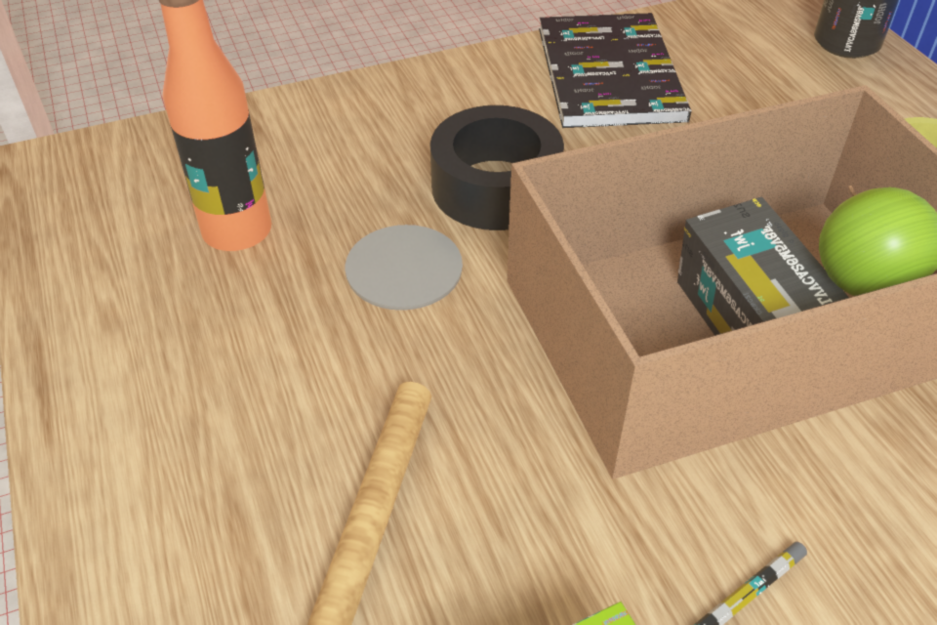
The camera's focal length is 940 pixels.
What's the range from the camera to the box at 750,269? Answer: 671 mm.
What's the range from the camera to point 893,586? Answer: 584 mm.
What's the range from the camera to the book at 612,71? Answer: 946 mm.
